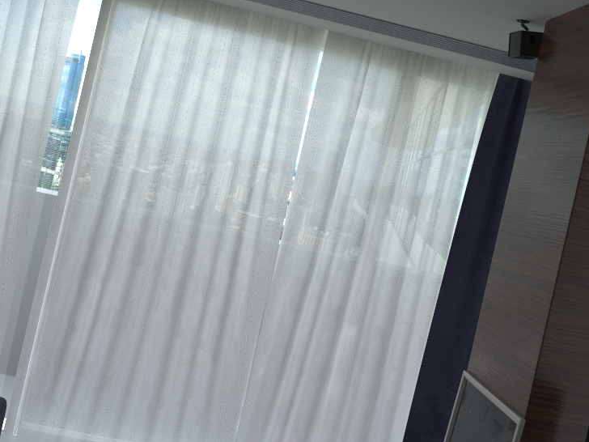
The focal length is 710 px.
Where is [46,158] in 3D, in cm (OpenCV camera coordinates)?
(-133, -34, 379)

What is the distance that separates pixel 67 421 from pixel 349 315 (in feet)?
5.14

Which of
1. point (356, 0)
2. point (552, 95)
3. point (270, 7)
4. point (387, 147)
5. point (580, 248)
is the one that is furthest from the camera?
point (387, 147)

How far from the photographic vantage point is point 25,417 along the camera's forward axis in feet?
12.3

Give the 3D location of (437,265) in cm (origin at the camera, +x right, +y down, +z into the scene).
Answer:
(78, 24, 394)

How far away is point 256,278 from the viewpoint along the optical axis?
3819mm

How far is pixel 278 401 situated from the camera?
3909 millimetres

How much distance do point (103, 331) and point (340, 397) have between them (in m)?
1.30

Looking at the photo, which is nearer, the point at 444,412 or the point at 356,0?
the point at 356,0

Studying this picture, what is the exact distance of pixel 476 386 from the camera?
2590 mm

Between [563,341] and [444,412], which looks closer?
[563,341]

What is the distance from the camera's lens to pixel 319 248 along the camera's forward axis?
12.5ft

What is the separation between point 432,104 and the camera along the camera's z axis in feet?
12.5

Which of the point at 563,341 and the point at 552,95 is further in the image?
the point at 552,95

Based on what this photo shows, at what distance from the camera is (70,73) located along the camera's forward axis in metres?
3.76

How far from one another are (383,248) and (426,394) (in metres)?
0.83

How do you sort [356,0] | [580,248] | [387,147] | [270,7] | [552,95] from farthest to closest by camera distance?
[387,147] → [270,7] → [356,0] → [552,95] → [580,248]

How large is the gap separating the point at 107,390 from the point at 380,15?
7.67ft

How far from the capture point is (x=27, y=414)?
12.3ft

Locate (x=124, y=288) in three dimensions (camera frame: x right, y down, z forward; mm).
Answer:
(-882, 347, 3725)

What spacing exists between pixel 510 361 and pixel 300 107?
1841 mm

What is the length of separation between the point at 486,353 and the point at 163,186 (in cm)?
188

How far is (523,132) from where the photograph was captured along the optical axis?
2.66m
